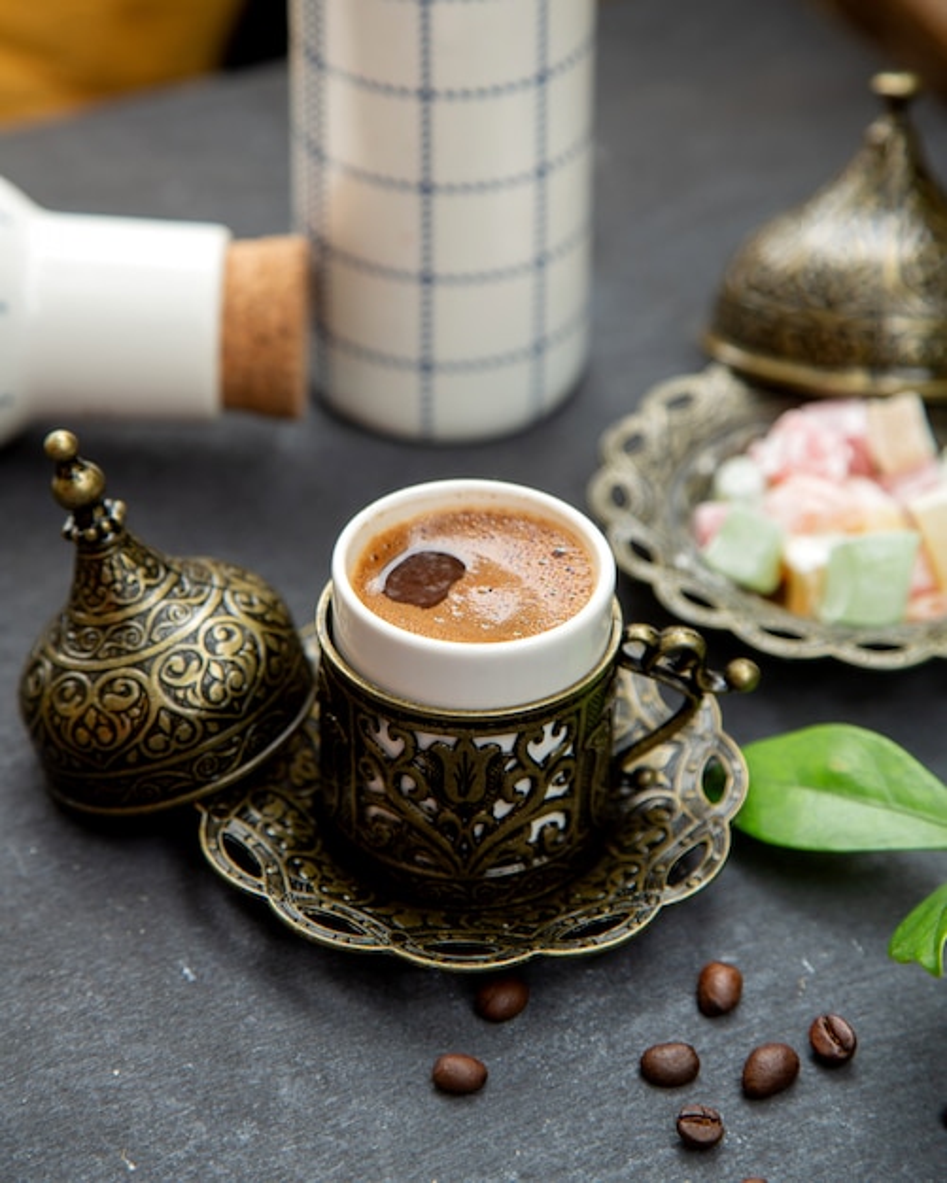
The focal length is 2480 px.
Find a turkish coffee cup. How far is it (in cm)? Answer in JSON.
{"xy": [482, 690], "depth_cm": 48.8}
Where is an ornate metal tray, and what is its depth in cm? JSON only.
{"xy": [507, 934], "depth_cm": 50.9}
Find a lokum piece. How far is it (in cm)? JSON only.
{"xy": [870, 579], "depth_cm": 57.9}
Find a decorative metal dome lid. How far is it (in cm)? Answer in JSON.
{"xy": [154, 666], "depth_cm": 52.3}
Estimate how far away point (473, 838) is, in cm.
50.7
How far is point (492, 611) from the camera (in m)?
0.504
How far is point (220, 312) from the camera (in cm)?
64.1
